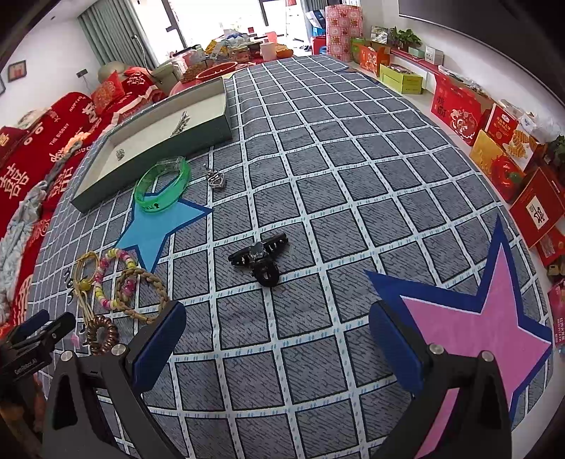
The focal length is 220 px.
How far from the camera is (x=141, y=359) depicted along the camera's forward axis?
6.2 cm

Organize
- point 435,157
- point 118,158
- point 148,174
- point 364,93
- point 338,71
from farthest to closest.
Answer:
point 338,71 > point 118,158 > point 364,93 > point 148,174 > point 435,157

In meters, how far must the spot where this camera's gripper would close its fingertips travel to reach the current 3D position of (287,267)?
0.028

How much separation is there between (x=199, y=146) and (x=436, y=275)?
0.277m

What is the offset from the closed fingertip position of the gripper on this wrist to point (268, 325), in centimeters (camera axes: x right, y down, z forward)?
(-0.7, 1.7, 0.3)

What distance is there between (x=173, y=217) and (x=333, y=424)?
0.217 m

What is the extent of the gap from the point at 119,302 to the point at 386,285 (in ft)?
0.692

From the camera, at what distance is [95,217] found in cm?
23.8

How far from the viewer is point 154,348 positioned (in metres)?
0.073

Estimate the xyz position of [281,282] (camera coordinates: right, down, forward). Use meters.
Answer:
(0.004, 0.028, 0.145)

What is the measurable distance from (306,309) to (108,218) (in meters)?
0.273

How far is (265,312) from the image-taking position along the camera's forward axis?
0.137 metres

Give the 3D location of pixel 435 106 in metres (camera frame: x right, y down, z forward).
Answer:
(1.137, -0.965, 1.005)

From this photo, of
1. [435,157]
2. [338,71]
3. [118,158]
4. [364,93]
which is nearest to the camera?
[435,157]

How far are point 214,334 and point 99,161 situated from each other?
1.398 ft

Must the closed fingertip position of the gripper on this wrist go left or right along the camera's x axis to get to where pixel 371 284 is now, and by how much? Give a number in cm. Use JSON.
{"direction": "right", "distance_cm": 6.1}

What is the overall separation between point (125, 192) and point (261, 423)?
0.308 m

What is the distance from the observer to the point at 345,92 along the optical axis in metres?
0.267

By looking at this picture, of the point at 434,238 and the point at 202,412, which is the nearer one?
the point at 202,412

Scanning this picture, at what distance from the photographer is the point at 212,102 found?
328mm

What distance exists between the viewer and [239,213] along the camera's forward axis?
0.181 m

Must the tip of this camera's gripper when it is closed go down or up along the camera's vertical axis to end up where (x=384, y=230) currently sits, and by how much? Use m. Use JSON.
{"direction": "up", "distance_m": 0.045}

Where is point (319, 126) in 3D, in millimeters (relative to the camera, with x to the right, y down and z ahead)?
(50, -134, 225)

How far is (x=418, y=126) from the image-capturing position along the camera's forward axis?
200 mm

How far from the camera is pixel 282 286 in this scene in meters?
0.143

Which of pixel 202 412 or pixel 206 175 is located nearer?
pixel 202 412

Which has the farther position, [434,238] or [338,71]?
[338,71]
